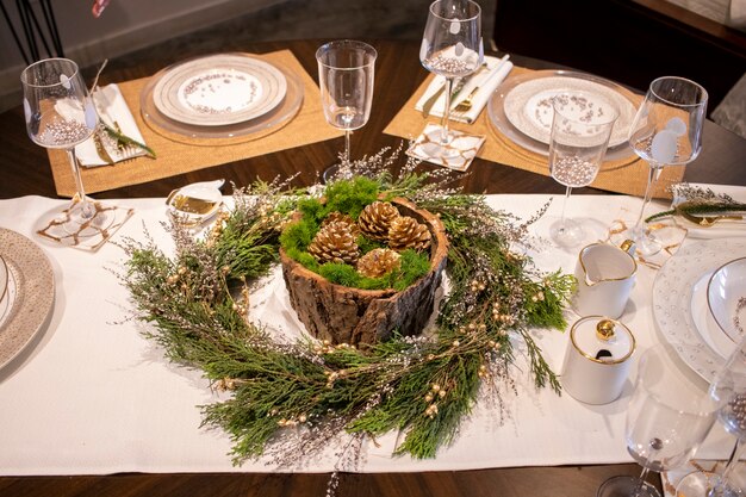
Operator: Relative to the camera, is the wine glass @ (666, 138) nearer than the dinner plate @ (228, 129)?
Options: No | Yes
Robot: Yes
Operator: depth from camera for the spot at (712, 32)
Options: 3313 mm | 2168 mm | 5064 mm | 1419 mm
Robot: 2168 mm
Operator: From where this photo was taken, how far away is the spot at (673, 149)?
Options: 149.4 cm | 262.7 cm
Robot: 149.4 cm
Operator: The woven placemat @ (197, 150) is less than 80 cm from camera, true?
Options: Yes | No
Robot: No
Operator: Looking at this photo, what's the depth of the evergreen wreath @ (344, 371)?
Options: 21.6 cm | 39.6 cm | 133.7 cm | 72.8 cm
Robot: 133.7 cm
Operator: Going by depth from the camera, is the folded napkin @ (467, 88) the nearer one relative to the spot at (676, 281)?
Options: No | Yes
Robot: No
